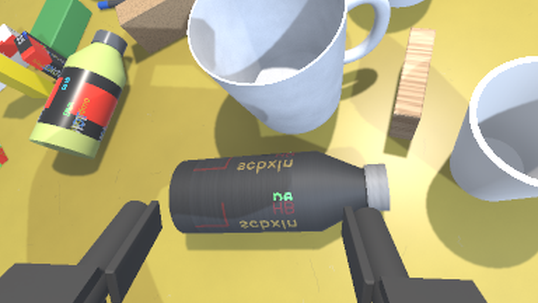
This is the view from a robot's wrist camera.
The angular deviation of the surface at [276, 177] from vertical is 81 degrees.
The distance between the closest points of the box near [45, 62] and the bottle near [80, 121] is 0.4 in.
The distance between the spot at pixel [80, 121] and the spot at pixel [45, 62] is 3.1 in.
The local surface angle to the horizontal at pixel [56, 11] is 1 degree.
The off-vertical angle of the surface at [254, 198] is 72 degrees.
